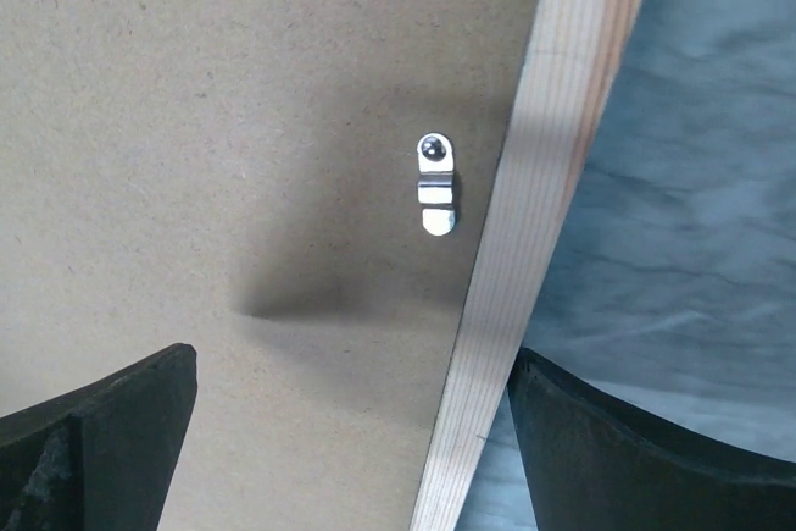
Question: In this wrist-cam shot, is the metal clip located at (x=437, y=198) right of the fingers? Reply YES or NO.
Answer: YES

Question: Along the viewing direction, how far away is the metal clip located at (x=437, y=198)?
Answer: About 0.125m

